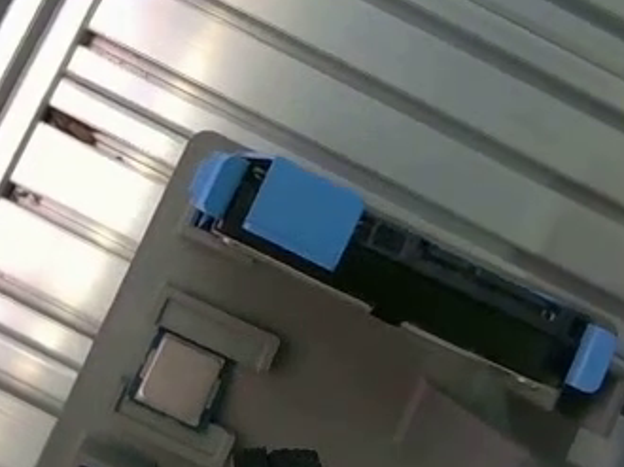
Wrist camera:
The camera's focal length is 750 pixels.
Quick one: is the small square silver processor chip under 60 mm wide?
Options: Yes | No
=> Yes
